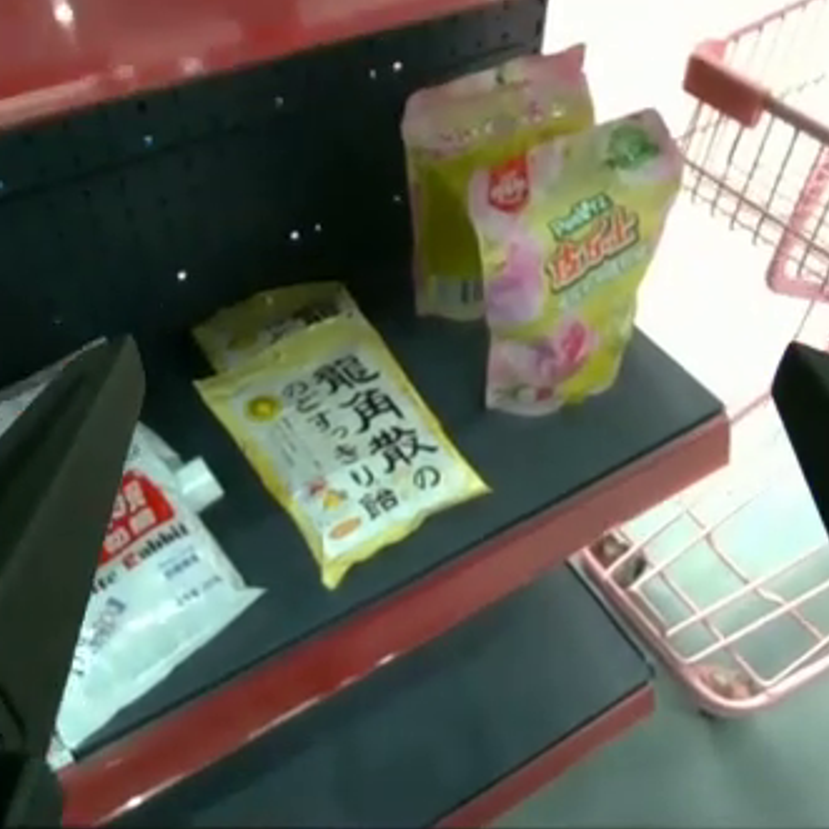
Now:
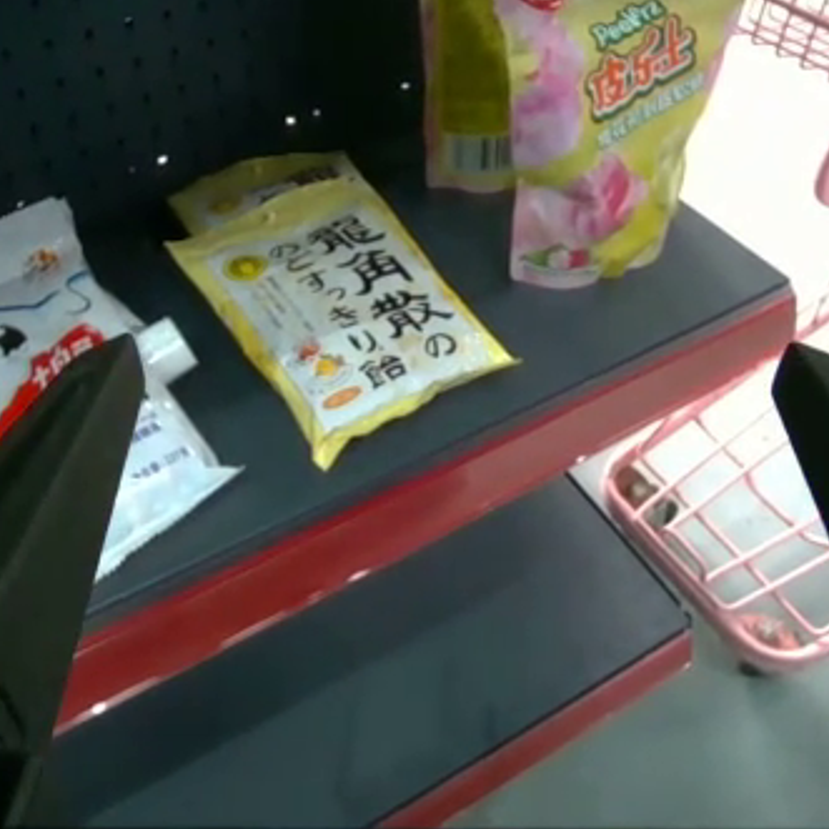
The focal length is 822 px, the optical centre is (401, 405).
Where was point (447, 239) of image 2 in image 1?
[431, 367]
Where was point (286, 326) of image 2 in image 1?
[298, 464]
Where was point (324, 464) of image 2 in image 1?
[331, 585]
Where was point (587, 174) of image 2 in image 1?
[549, 333]
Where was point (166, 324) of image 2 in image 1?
[198, 461]
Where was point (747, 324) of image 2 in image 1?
[688, 447]
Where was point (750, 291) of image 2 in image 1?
[690, 417]
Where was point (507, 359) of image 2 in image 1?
[482, 488]
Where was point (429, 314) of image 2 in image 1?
[417, 448]
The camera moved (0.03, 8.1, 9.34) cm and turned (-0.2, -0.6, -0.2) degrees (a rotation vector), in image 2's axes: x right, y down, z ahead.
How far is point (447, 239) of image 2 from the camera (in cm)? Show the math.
Match in image 1: (431, 367)
Lens distortion: small
With the camera's turn undone = (431, 367) rotated by (0.2, 0.6, 0.2) degrees = (440, 364)
Parallax in y = 364 - 239 = 125 px
Pixels from centre = 364 - 405 = -41 px
Depth = (focal length * move down - pixels from centre * move ahead) / parallax = (822 * 8.1 - (-41) * 9.34) / 125 = (6658.2 - (-382.94)) / 125 = 7041.14 / 125 = 56.3 cm
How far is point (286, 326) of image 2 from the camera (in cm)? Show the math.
Match in image 1: (298, 464)
Lens distortion: small
With the camera's turn undone = (298, 464) rotated by (0.2, 0.6, 0.2) degrees = (307, 461)
Parallax in y = 461 - 326 = 135 px
Pixels from centre = 461 - 405 = 56 px
Depth = (focal length * move down - pixels from centre * move ahead) / parallax = (822 * 8.1 - 56 * 9.34) / 135 = (6658.2 - 523.04) / 135 = 6135.16 / 135 = 45.4 cm
